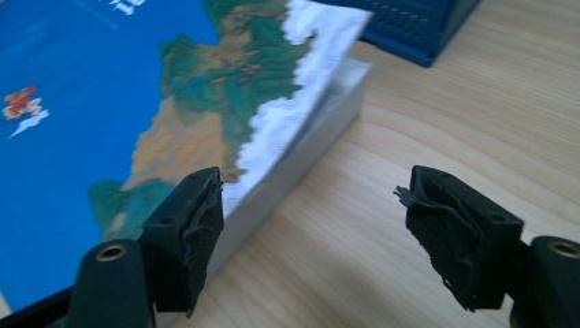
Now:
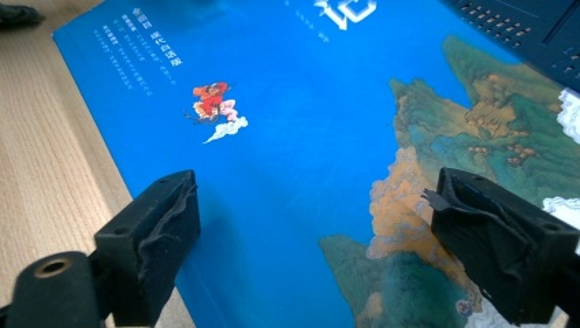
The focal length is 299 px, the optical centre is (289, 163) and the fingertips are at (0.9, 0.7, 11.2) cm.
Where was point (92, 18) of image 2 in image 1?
out of view
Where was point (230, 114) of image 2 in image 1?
[35, 110]
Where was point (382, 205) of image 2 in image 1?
[143, 150]
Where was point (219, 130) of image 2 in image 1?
[22, 125]
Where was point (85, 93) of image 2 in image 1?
out of view
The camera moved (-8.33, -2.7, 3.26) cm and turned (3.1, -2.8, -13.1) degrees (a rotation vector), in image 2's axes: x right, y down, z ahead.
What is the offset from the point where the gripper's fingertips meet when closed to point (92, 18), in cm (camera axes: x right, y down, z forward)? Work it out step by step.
Same point in image 1: out of view, so can't triangulate
Depth by eye ~ 16.4 cm
Right of the camera ~ -11.0 cm
Down from the camera ~ -8.1 cm
Offset = (right, down, depth) - fingertips = (-11.0, -8.1, 16.4) - (0.9, 0.7, 11.2) = (-11.9, -8.8, 5.2) cm
Between the fingers? no
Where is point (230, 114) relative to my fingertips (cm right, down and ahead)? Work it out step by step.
Same point in image 1: (35, 110)
Lens distortion: small
Corrected for the turn = (35, 110) rotated by (-3.1, 2.8, 13.1) degrees = (78, 76)
Disparity in x = 78 - 230 = -152 px
Pixels from centre = 78 - 289 = -211 px
Depth = (focal length * move right - pixels from centre * move ahead) / disparity = (299 * (-8.33) - (-211) * 3.26) / (-152) = (-2490.67 - (-687.86)) / (-152) = -1802.81 / (-152) = 11.9 cm
Right of the camera = (x - centre x) * depth / focal length = (230 - 289) * 11.9 / 299 = -2.3 cm
Down from the camera = (y - centre y) * depth / focal length = (114 - 163) * 11.9 / 299 = -2.0 cm
Offset = (right, down, depth) - fingertips = (-2.3, -2.0, 11.9) - (0.9, 0.7, 11.2) = (-3.2, -2.7, 0.7) cm
Between the fingers? no
